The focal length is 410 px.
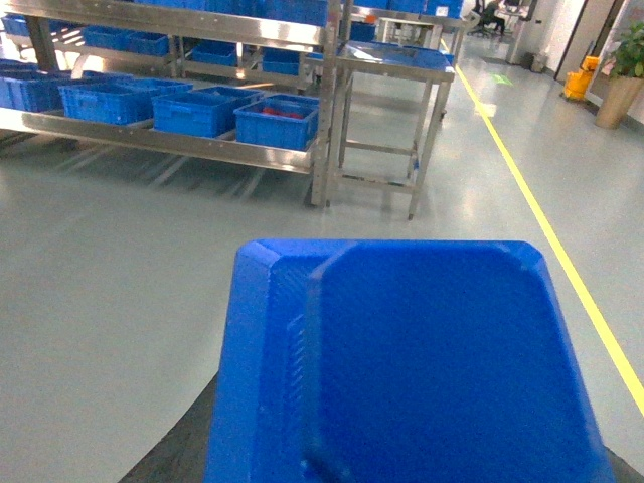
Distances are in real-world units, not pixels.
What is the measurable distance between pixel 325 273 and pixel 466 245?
0.074 feet

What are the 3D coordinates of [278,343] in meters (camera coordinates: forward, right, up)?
(0.067, -0.009, -0.015)

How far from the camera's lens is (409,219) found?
228.3 cm

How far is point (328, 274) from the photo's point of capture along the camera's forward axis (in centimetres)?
6.1

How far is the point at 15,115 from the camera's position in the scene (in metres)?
2.05

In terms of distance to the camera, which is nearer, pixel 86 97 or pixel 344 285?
pixel 344 285

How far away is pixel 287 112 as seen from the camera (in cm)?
234.5

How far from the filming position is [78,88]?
2.00 m

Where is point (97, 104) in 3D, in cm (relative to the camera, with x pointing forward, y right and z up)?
(197.8, -114.6, 72.3)

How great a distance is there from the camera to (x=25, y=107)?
2.04m

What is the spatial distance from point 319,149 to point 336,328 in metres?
2.09

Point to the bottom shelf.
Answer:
(192, 148)

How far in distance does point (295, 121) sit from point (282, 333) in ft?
6.46

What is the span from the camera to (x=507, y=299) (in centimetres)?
6.2

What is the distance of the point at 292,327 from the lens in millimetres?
68

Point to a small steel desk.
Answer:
(397, 62)

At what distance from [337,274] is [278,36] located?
1874 mm

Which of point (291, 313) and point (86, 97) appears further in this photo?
point (86, 97)
